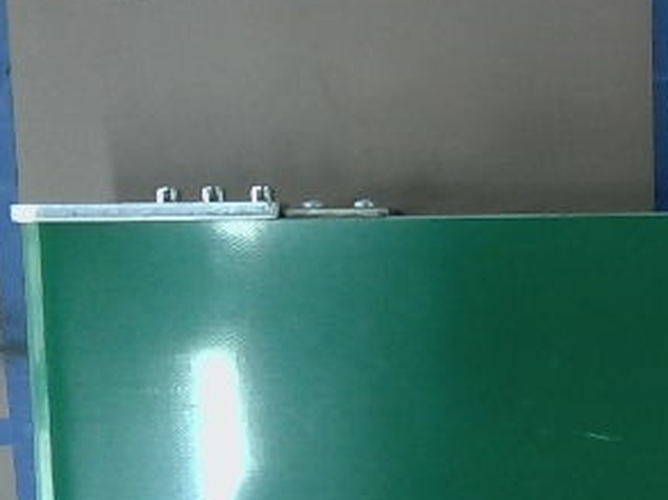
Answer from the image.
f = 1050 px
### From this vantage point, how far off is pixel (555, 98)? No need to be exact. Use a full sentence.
The range from the camera to pixel (555, 98) is 386 mm.

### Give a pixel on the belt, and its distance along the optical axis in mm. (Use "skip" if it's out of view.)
(646, 464), 317 mm

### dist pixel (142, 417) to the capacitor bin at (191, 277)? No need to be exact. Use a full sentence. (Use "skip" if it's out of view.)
skip

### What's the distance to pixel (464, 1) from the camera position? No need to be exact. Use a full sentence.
The distance from the camera to pixel (464, 1) is 389 mm.

